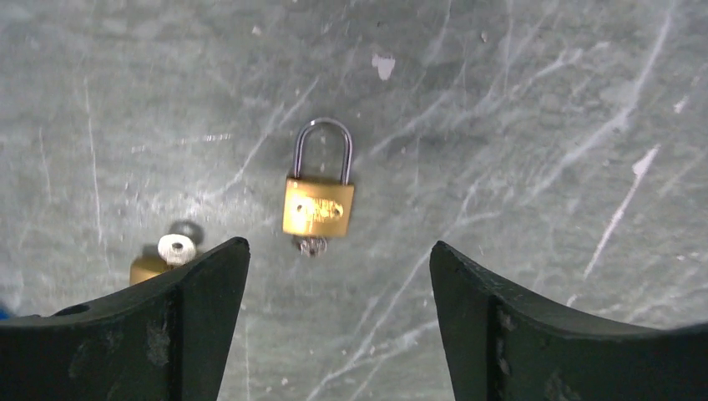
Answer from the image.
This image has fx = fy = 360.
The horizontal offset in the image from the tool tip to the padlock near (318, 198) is 0.013 metres to the left.
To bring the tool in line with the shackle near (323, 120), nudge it left.
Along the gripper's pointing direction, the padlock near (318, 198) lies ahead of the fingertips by 0.043 metres.
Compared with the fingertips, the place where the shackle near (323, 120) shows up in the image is higher.
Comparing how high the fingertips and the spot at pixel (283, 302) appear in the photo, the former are higher.
